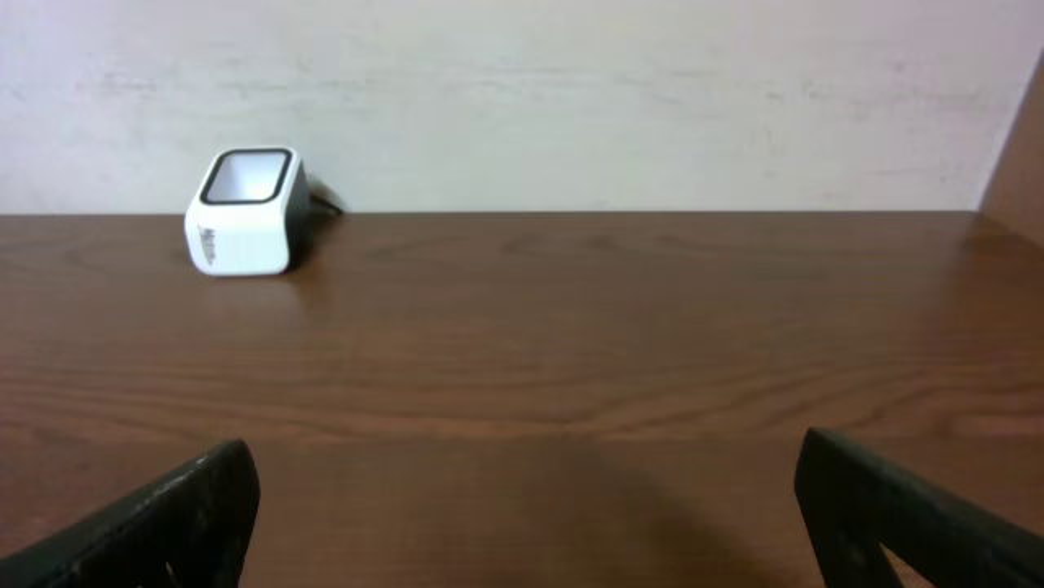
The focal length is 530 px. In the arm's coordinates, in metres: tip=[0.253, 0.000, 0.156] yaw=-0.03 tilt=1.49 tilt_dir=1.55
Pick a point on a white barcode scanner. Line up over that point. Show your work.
White barcode scanner: at (248, 209)
Going straight down, the gripper lands: below the image
Error right in the image ≈ -0.239 m
Error up in the image ≈ 0.367 m
Image right, in the arm's axes = (cos(yaw), sin(yaw)) = (cos(-0.03), sin(-0.03)) = (1.000, -0.030)
Image up, in the arm's axes = (-sin(yaw), cos(yaw)) = (0.030, 1.000)
Move = error right × image right + error up × image up = -0.239 × (1.000, -0.030) + 0.367 × (0.030, 1.000) = (-0.228, 0.374) m
Goal = tip + move = (0.253, 0.000) + (-0.228, 0.374) = (0.025, 0.374) m
Distance to move = √((-0.228)² + 0.374²) = 0.438 m
Lined up to begin with (within 0.02 m)? 0.438 ≥ 0.02, so no
